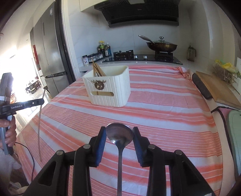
Q1. Quick one: depth of point 132,182? (in cm) Number only.
A1. 14.0

Q2. Is point 166,76 farther from the camera than point 63,89, or is it the other way around?
A2. point 63,89

Q3. I need to know which of point 178,152 and the white utensil box at 109,89 is farther from the camera.
A3. white utensil box at 109,89

